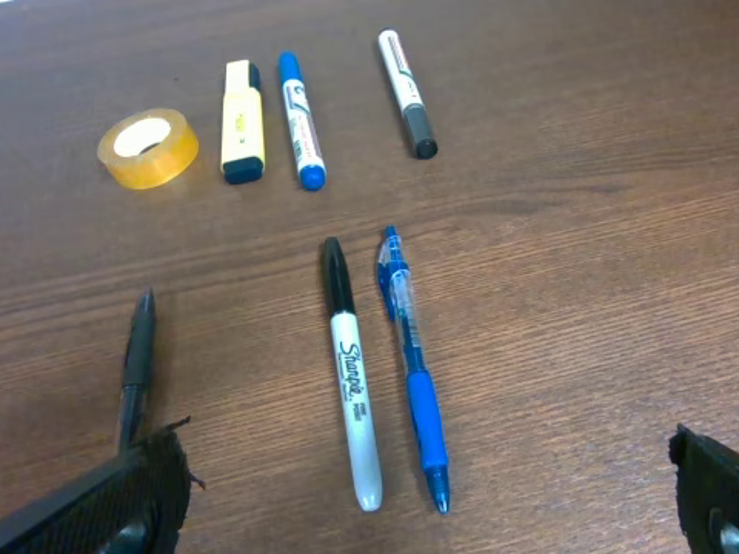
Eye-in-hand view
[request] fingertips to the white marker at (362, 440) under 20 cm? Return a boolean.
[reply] true
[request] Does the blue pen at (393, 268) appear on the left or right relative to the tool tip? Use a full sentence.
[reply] For alignment with the blue pen at (393, 268), the direction of travel is left.
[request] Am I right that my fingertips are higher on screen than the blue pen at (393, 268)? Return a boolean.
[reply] False.
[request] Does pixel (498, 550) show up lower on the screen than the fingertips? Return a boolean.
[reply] True.
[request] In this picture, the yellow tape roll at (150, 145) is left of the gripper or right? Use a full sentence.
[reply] For alignment with the yellow tape roll at (150, 145), the direction of travel is left.
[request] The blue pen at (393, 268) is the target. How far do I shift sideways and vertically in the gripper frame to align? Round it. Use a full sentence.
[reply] In gripper coordinates, pointing the fingers straight at the blue pen at (393, 268) calls for a shift of 2 cm to the left and 3 cm down.
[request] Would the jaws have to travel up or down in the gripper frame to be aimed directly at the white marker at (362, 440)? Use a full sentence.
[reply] In the tool frame, the vertical direction toward the white marker at (362, 440) is down.
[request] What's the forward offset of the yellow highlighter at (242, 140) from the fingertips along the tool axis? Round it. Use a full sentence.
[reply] To be level with the yellow highlighter at (242, 140), the gripper must still advance 24 cm.
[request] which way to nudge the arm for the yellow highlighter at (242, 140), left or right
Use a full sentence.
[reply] Relative to the end effector, the yellow highlighter at (242, 140) falls on the left.
